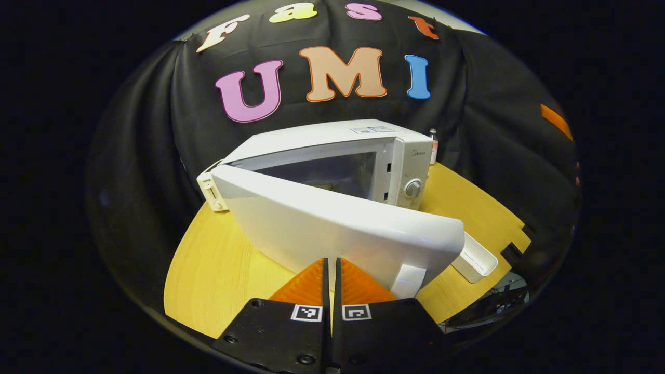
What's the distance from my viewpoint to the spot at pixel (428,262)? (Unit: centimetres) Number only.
10.0
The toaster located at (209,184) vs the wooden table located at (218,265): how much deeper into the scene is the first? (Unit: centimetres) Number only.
14.0
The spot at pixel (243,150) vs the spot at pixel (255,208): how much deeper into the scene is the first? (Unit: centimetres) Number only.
8.5
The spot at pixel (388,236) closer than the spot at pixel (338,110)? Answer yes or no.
yes
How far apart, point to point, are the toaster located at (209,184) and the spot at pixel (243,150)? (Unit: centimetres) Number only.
30.4
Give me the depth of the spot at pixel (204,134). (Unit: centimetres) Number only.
54.2
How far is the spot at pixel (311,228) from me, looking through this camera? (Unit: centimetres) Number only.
14.3
